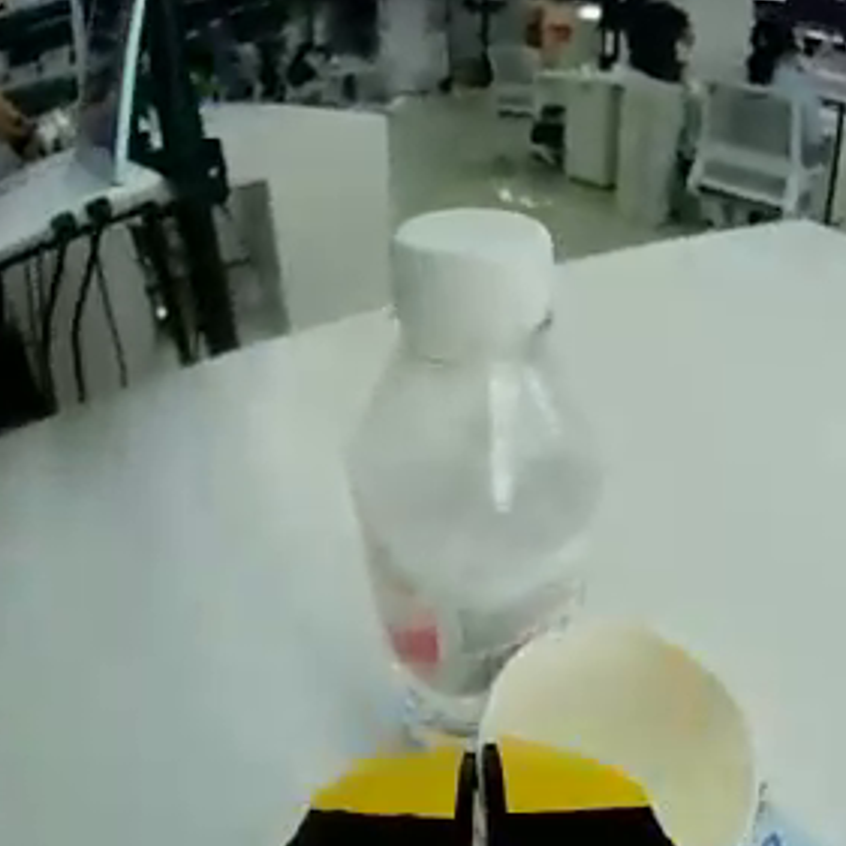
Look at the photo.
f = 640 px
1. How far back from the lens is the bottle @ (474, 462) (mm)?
125 mm
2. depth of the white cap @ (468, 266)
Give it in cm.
10.9 cm
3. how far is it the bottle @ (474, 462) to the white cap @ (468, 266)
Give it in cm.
3.8 cm
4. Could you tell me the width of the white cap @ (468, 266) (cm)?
2.9 cm
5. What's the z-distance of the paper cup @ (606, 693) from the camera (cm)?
13.9 cm
